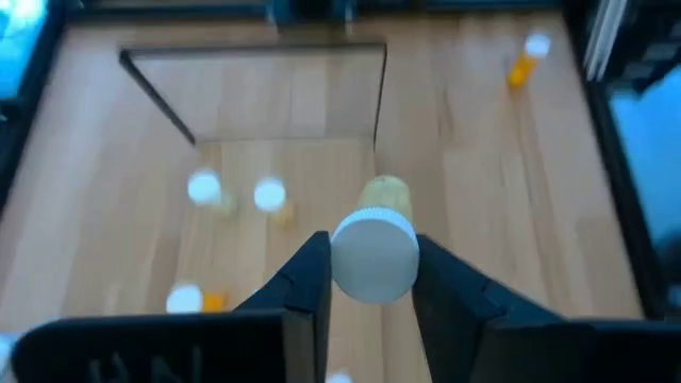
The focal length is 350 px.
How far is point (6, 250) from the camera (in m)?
0.40
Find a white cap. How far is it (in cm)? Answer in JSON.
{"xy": [375, 244], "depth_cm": 9.7}
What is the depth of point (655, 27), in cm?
48.4
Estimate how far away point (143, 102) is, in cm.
45.7
